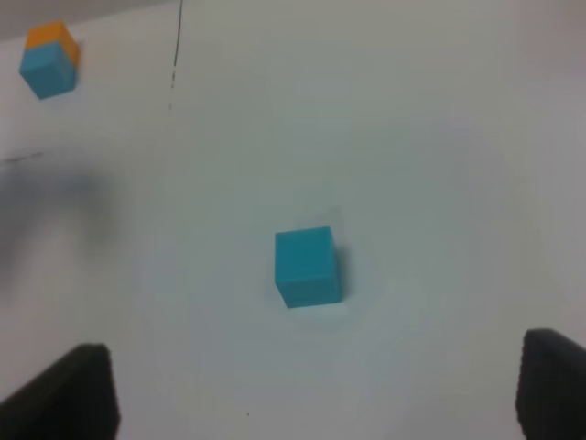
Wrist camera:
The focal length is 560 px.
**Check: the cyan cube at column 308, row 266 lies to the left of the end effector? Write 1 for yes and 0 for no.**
0

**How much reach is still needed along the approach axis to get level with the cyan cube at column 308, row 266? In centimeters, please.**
23.2 cm.

